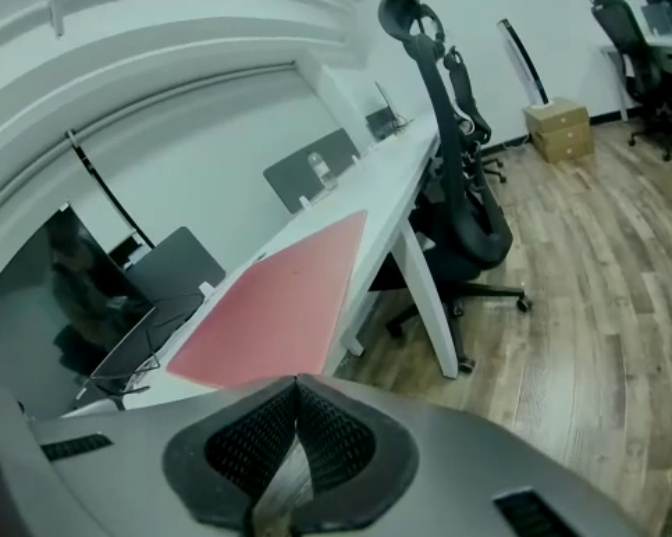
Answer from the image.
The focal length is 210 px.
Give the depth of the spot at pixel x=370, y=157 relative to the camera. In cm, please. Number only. 108.3
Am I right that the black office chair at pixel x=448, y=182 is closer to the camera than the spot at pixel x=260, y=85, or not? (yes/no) Yes
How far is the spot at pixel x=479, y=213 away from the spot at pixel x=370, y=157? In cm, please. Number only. 69.7
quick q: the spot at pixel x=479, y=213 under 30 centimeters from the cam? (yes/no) No
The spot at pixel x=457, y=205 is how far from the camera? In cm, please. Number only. 52.4
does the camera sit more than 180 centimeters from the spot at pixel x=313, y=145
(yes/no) No
